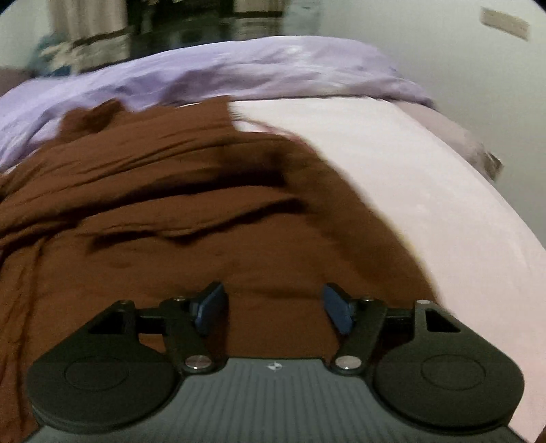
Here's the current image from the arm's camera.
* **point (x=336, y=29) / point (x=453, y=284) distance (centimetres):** 227
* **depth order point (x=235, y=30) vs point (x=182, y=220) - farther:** point (x=235, y=30)
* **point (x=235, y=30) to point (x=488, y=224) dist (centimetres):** 262
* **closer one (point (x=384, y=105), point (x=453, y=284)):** point (x=453, y=284)
